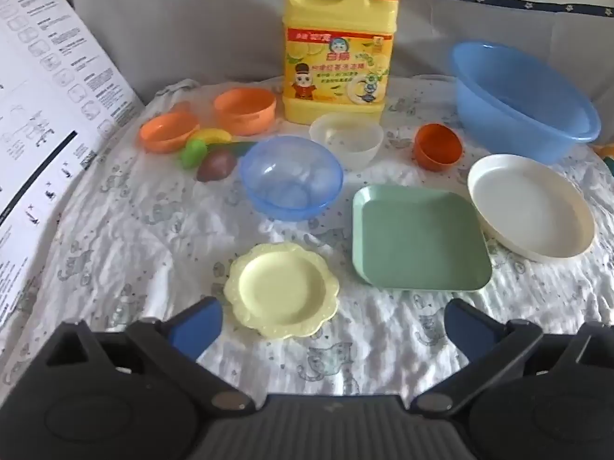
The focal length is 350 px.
With columns numbered from the left edge, is the column shift that would bring the round white plate seen at 527,206 to the centre positive or negative?
(1) positive
(2) negative
Answer: (2) negative
Cutting the print down the middle and keeping only the left piece, would you still have most of the green square plate seen at 412,237?
(1) yes
(2) no
Answer: (2) no
